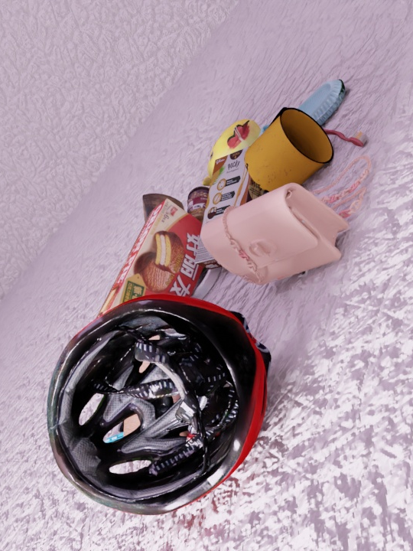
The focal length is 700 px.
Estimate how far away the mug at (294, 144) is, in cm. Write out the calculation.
Edges: (317, 122), (258, 185)
Actual size: about 12.9 cm
Size in the image = sqrt((317 - 258)^2 + (185 - 122)^2) = 86 px
Depth = focal length * actual size / size in the image = 700 * 12.9 / 86 = 105.0 cm
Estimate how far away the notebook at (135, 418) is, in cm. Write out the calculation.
Edges: (154, 335), (132, 432)
Actual size: about 13.3 cm
Size in the image = sqrt((154 - 132)^2 + (432 - 335)^2) = 99 px
Depth = focal length * actual size / size in the image = 700 * 13.3 / 99 = 94.0 cm
